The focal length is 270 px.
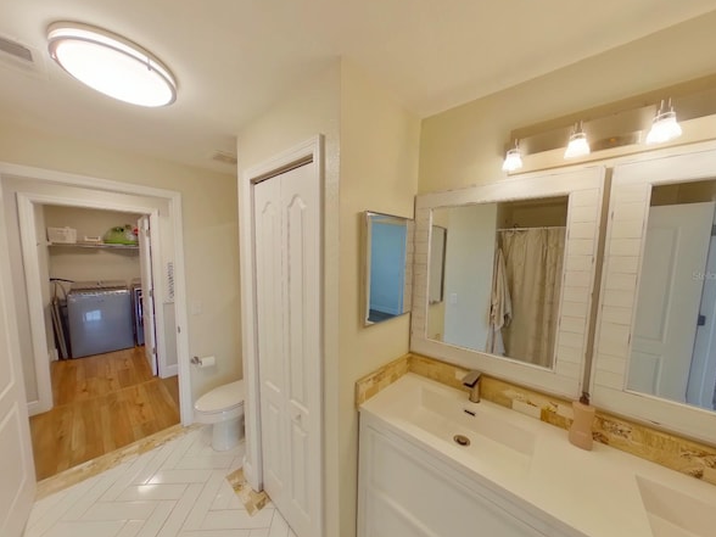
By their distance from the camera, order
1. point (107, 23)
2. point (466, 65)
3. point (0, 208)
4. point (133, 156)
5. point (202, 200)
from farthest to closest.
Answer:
point (202, 200)
point (133, 156)
point (0, 208)
point (466, 65)
point (107, 23)

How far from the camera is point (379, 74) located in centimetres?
118

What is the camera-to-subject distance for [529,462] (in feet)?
3.57

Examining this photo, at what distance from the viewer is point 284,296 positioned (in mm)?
1402

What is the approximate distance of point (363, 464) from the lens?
4.12ft

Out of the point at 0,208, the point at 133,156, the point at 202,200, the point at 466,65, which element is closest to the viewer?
the point at 466,65

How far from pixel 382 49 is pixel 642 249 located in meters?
1.21

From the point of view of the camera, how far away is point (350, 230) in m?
1.15

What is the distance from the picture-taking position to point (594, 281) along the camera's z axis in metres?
1.10

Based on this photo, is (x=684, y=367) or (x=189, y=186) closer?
(x=684, y=367)

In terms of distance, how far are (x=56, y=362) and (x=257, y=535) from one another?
414cm

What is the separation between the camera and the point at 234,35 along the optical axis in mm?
941

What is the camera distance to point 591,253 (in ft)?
3.61

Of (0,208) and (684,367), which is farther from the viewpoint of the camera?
(0,208)

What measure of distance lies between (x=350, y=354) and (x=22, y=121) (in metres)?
2.27

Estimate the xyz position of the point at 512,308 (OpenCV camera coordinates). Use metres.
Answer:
(0.75, 0.20, 1.33)

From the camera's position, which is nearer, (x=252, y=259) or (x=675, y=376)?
(x=675, y=376)

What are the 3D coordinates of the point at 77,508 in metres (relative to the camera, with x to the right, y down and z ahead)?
(-1.71, 1.47, 1.52)

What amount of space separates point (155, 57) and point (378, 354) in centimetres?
159

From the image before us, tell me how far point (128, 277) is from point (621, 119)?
20.2ft

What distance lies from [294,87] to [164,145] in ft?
3.99

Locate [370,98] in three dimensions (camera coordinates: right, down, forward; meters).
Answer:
(0.05, -0.76, 1.21)

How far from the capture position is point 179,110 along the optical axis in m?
1.41
